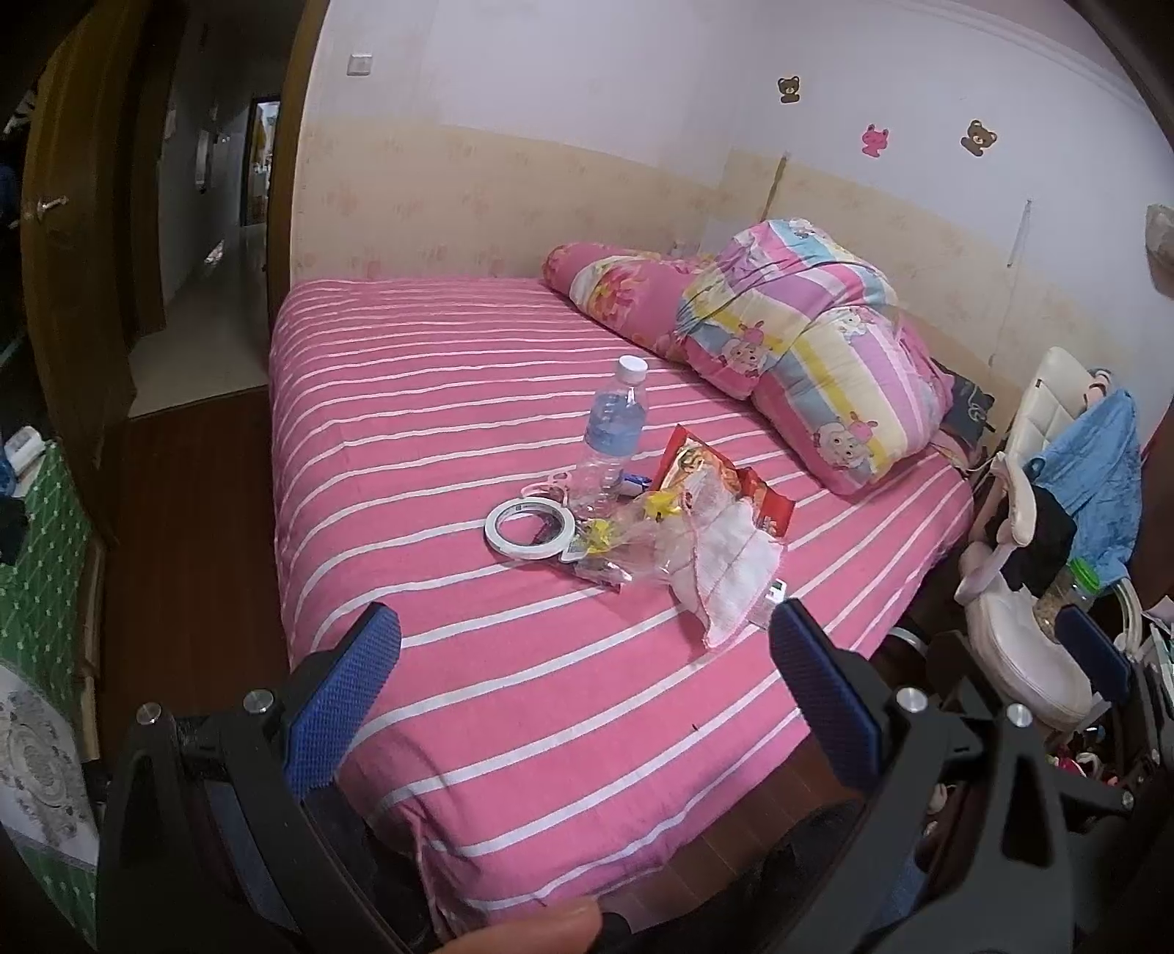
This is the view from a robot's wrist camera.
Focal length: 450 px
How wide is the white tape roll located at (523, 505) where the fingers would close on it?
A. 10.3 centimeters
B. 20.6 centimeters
A
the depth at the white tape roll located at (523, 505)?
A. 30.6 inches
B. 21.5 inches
B
